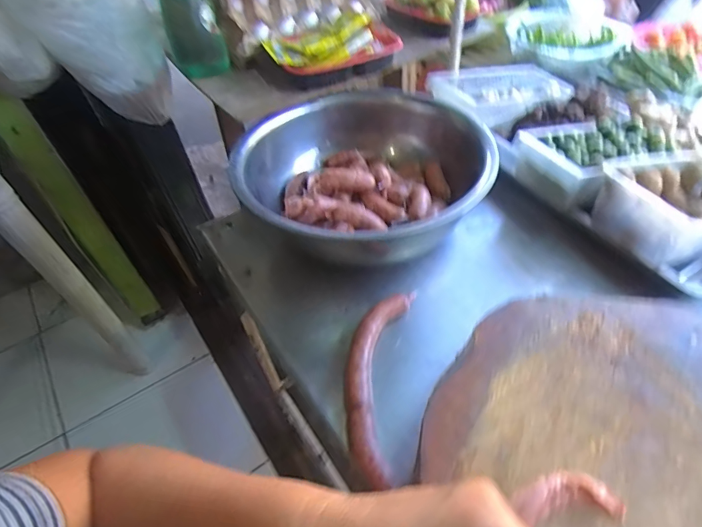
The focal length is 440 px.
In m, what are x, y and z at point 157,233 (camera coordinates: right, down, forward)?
(-0.536, -0.085, 1.286)

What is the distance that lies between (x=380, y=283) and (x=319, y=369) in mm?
148

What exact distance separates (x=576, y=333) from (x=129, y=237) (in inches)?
47.50

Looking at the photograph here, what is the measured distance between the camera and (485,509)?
197 mm

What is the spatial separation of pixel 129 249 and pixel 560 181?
45.87 inches

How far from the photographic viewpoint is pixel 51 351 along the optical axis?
55.80 inches

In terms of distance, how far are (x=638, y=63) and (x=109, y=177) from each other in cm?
125.9

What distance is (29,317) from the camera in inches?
62.01

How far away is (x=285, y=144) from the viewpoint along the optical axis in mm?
738

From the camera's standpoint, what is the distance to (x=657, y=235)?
0.532m

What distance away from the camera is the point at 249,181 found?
2.366 ft

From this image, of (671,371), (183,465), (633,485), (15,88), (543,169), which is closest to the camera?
(183,465)

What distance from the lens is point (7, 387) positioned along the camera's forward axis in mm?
1437

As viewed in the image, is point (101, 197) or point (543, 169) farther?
point (101, 197)

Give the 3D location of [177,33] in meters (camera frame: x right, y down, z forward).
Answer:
(-0.279, -0.377, 0.748)

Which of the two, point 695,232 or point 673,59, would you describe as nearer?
point 695,232

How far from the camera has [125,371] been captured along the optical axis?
4.389 ft

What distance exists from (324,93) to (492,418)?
585mm

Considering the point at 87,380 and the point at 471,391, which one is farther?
the point at 87,380

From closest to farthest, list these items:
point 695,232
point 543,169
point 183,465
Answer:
point 183,465 < point 695,232 < point 543,169

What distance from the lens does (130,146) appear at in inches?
41.86

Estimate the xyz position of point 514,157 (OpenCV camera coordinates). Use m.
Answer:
(0.260, -0.169, 0.666)

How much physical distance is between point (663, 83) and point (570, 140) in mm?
389
